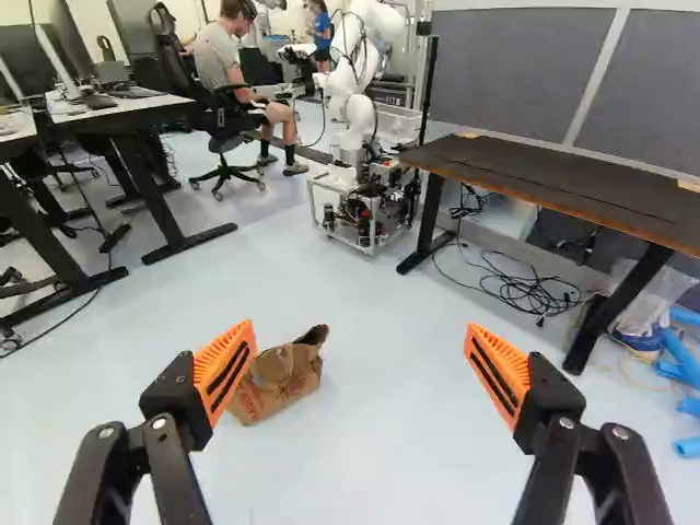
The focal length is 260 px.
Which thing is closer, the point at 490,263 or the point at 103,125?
the point at 103,125

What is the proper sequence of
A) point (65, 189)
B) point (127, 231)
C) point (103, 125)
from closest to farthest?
point (103, 125) < point (127, 231) < point (65, 189)

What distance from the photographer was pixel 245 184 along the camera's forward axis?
2.500 metres

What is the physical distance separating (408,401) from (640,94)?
4.960ft

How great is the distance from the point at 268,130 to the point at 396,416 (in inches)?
102.74

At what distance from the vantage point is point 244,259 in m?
1.613

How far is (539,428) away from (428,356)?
1.070m

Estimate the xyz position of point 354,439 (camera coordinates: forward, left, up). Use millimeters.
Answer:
(890, 19, -570)

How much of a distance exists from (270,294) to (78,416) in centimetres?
84.0

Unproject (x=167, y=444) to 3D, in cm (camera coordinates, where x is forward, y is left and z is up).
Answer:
(9.6, 7.3, -6.5)

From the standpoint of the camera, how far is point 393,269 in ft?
5.059

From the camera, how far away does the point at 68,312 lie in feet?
4.214

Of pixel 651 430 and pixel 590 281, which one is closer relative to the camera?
pixel 651 430

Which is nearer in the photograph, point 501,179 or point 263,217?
point 501,179

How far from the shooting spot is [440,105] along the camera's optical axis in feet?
5.116

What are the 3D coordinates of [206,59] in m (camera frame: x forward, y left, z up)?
(1.725, 1.043, 1.439)

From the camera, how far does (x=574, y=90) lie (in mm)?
1103

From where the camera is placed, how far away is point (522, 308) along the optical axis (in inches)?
51.45

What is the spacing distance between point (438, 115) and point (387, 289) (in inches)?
43.87

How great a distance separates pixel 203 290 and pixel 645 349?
2.099 m

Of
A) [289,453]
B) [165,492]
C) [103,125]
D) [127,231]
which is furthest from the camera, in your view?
[127,231]

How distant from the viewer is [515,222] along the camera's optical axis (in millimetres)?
1545

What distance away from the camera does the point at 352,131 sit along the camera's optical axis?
53.13 inches
